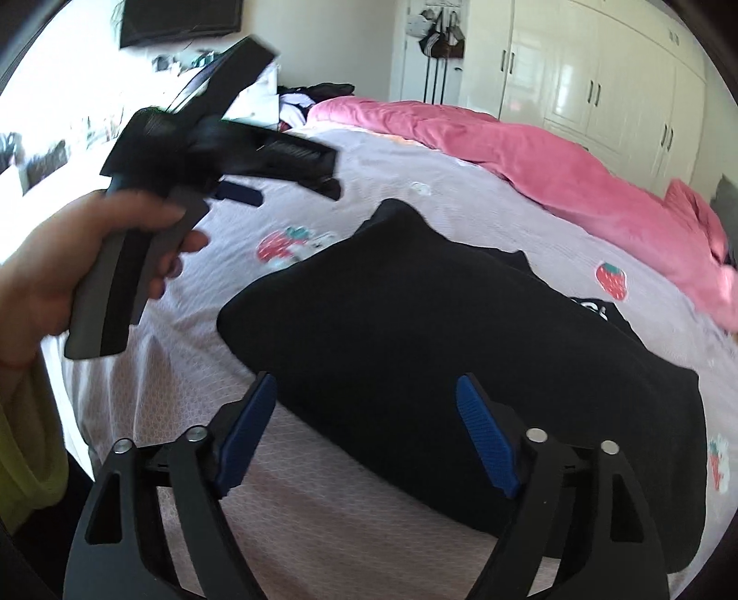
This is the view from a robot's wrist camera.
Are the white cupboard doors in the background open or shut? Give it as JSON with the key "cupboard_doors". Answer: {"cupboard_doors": "shut"}
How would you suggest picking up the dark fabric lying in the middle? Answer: Pinch an edge and lift gently
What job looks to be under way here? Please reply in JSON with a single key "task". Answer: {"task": "handling or folding a black cloth item on a bed with grippers"}
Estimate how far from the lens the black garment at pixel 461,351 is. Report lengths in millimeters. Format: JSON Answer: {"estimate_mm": 170}
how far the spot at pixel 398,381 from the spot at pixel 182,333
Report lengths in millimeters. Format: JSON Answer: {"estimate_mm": 154}
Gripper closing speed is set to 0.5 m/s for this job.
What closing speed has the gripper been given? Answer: 0.5 m/s
